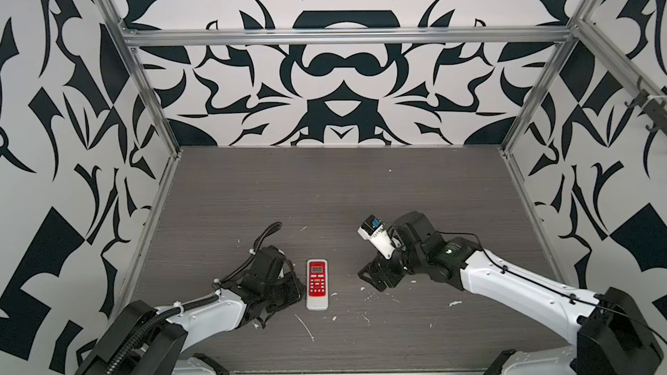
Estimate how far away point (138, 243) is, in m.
1.049
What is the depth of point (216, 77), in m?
1.054
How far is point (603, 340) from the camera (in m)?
0.416
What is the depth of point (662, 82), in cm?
70.7
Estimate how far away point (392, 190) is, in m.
1.129
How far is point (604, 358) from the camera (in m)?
0.415
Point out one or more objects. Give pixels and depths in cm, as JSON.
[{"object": "aluminium frame rail", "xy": [328, 36], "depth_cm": 96.8}]
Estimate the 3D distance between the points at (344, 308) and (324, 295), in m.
0.060
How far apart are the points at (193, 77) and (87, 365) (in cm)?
83.1
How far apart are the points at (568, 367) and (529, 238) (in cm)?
58.7
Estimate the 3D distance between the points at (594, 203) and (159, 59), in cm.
122.6
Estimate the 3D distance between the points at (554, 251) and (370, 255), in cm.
63.7
